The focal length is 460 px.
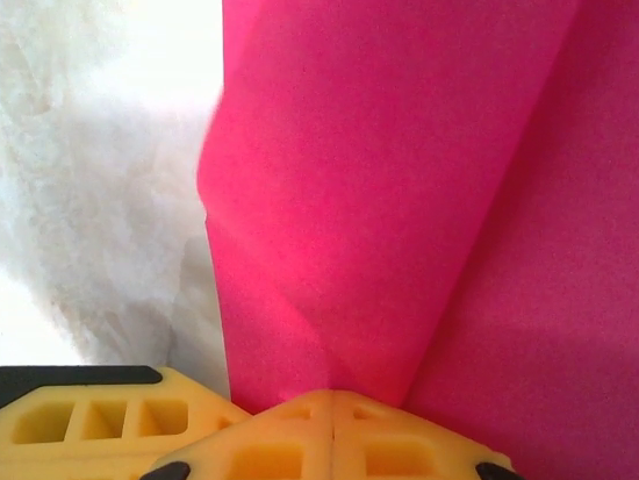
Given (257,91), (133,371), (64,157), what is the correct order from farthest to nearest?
(64,157)
(133,371)
(257,91)

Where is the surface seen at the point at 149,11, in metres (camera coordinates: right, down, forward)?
(-0.036, -0.048, 0.096)

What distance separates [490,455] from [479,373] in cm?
1.2

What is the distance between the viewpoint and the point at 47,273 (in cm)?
17.2

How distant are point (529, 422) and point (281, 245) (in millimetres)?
51

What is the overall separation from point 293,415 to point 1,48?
145 millimetres

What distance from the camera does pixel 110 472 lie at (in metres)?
0.085

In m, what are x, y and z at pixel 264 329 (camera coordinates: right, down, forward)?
(-0.012, 0.019, 0.099)

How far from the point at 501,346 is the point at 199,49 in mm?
77

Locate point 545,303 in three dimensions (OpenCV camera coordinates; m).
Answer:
(0.031, 0.009, 0.062)

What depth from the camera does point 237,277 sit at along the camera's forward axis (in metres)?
0.100

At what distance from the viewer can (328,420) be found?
0.076 m

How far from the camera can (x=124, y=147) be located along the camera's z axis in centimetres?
11.6

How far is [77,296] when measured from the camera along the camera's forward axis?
161 mm

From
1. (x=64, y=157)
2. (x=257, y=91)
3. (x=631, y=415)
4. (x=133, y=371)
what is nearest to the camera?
(x=631, y=415)

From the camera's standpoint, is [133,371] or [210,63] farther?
[133,371]

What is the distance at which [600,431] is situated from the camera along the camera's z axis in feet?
0.203

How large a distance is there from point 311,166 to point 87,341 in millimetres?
129

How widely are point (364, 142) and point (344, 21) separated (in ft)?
0.059

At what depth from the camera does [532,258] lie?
61mm

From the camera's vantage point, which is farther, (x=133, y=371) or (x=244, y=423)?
(x=133, y=371)

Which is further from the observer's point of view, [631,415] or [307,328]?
[307,328]

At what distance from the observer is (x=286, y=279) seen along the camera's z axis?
90mm
